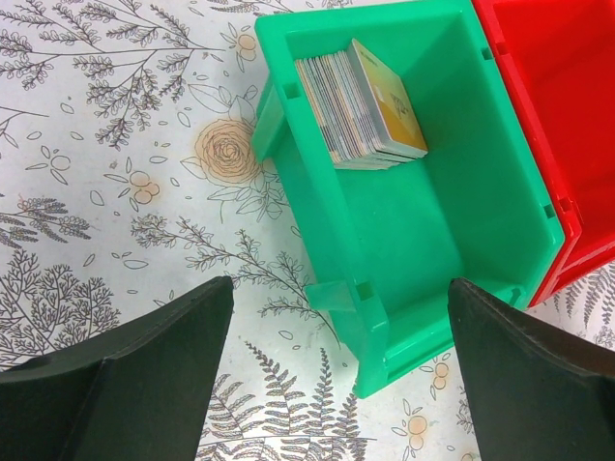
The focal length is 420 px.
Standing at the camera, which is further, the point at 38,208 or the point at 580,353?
the point at 38,208

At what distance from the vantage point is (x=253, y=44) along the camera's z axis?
26.1 cm

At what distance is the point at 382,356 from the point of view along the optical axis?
0.611ft

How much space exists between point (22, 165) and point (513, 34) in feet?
0.941

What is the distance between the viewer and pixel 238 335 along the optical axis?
228mm

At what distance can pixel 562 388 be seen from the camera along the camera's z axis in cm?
6.9

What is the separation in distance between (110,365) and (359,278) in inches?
4.30

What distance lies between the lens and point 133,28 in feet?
0.797

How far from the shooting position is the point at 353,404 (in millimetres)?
238

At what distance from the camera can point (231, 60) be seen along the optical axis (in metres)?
0.255

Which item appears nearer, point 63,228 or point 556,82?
point 63,228

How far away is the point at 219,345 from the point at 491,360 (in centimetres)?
8.4

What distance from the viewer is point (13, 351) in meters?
0.201

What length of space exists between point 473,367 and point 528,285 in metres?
0.130

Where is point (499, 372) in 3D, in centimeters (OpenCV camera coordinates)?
(4.8, 3.5, 9.8)

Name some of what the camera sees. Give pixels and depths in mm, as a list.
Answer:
- green bin [420, 220]: 270 mm

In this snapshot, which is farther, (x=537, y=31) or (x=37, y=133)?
(x=537, y=31)

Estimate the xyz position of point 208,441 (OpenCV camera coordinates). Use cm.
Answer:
(-5.0, 10.7, 21.5)
